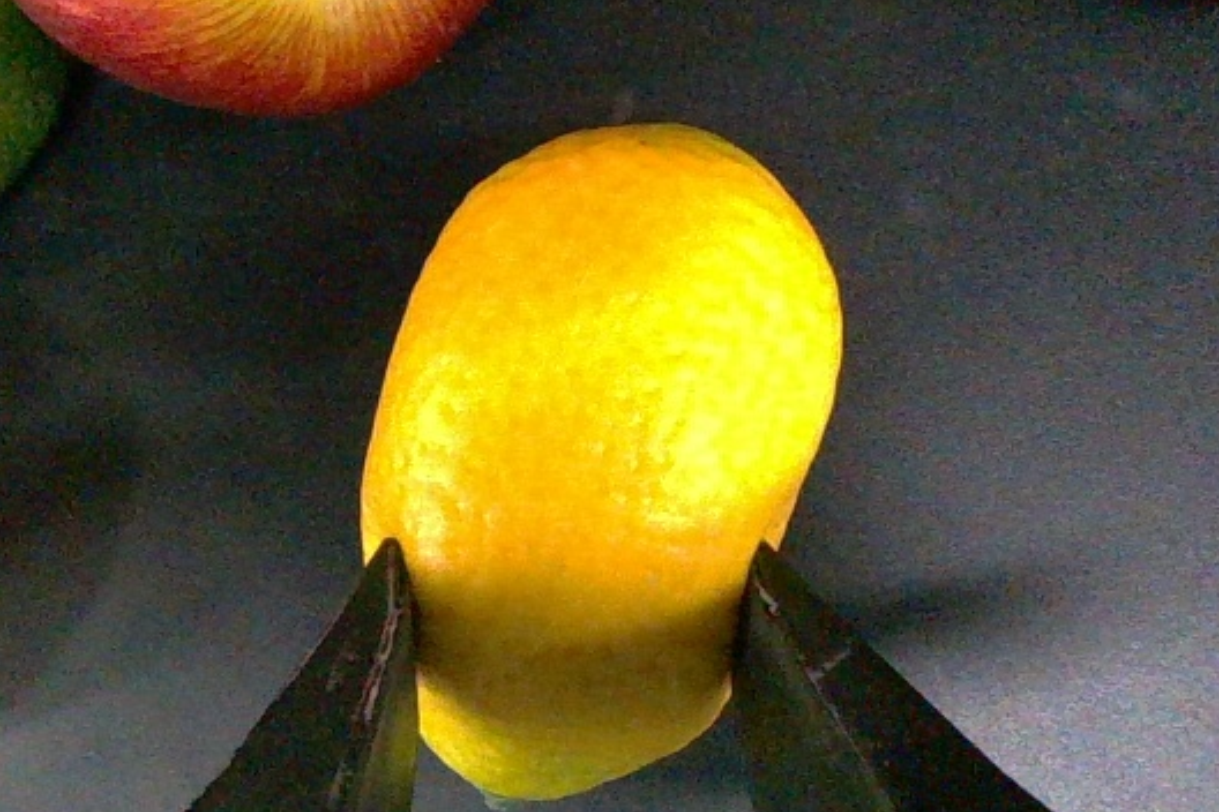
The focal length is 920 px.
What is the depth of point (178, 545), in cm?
15.8
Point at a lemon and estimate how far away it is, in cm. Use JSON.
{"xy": [594, 450], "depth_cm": 8.4}
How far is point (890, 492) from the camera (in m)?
0.13
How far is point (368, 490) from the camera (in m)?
0.10
